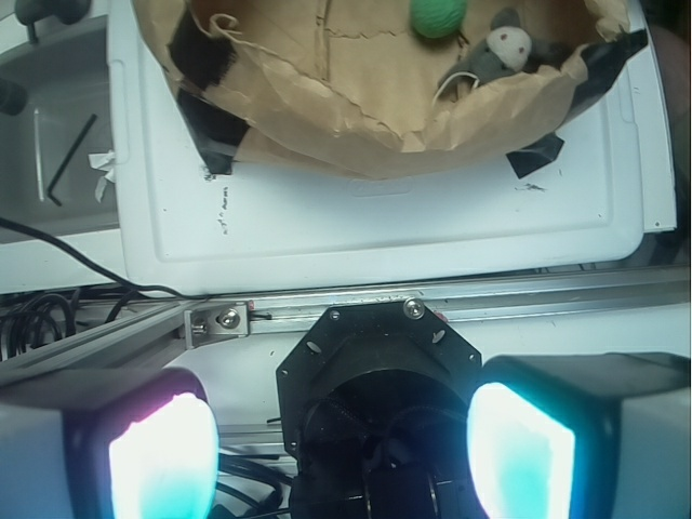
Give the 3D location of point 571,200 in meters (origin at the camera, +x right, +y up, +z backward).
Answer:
(0.179, 0.047, -0.253)

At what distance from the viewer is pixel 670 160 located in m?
0.25

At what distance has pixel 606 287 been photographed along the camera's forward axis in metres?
0.25

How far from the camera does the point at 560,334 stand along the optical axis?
25.1 centimetres

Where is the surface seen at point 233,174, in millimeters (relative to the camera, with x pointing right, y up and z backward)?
(-73, 69, -271)

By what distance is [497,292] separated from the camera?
25.5cm

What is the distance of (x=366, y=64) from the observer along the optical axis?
0.26 metres

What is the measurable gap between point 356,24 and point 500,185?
163mm

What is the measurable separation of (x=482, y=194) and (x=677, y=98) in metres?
0.19

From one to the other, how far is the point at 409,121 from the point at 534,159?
0.09m

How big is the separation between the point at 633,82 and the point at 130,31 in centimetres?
41.1

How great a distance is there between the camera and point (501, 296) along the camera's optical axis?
25.5 centimetres

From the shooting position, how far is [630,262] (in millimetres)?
250

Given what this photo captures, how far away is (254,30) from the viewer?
0.859 feet

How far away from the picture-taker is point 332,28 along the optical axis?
0.26 metres

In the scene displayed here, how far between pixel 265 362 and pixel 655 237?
310mm

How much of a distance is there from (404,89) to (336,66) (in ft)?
0.18

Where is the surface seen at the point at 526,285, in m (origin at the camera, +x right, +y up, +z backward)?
(0.143, -0.016, -0.253)
